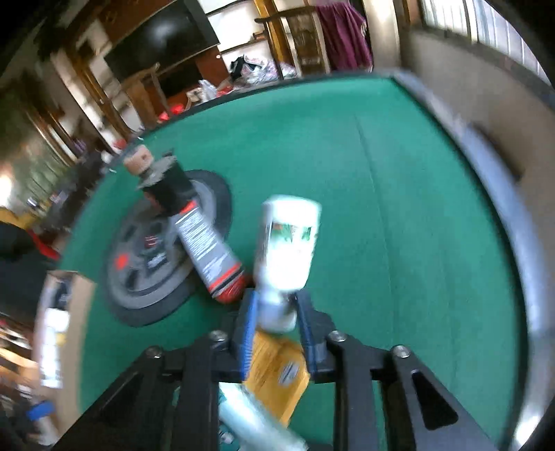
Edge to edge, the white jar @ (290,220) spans 3.4 cm.
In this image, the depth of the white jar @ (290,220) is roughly 12.6 cm.
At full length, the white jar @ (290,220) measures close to 8.7 cm.
